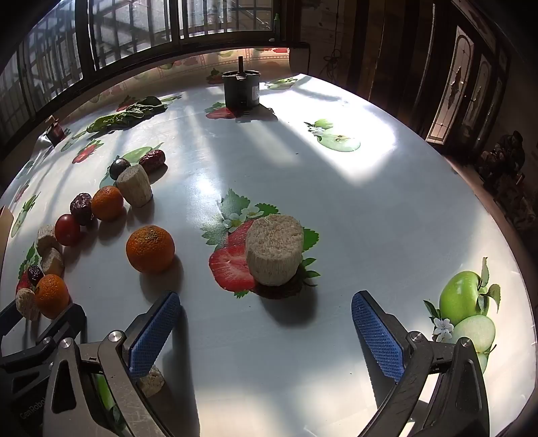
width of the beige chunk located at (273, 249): 2.8 centimetres
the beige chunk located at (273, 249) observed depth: 9.9 centimetres
